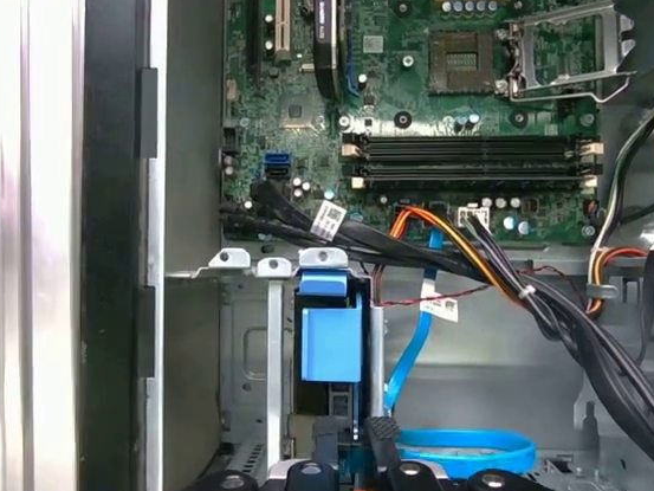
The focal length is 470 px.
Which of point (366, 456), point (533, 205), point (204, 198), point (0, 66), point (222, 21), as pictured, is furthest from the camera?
point (0, 66)

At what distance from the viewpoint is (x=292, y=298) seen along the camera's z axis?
6.96 inches

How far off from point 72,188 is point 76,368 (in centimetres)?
13.2

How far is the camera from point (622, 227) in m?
0.31

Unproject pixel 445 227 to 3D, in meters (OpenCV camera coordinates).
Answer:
(0.066, -0.010, 0.262)

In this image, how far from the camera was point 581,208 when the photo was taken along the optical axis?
0.30 meters

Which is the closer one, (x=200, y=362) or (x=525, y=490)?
(x=525, y=490)

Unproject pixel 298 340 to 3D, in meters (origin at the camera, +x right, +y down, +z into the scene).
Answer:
(-0.010, 0.035, 0.172)

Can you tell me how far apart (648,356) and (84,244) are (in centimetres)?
33.4

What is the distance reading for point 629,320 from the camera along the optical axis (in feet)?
0.83

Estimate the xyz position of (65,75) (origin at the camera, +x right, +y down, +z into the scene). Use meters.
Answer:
(-0.194, -0.126, 0.346)

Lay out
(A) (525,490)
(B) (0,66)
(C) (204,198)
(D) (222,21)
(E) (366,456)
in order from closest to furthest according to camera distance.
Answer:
(A) (525,490)
(E) (366,456)
(C) (204,198)
(D) (222,21)
(B) (0,66)

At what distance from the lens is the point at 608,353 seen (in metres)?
0.22

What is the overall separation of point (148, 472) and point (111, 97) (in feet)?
0.42

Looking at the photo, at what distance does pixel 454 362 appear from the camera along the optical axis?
1.049 feet

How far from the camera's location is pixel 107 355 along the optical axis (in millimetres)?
155

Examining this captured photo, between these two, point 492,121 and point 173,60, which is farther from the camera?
point 492,121

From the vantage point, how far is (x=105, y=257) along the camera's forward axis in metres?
0.16

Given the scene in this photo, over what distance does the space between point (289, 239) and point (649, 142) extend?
24.5cm

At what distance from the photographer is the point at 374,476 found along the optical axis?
12.2 centimetres

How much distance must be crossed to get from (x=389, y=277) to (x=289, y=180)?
94 millimetres

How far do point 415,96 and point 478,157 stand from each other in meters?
0.06

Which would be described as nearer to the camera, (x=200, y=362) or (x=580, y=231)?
(x=200, y=362)
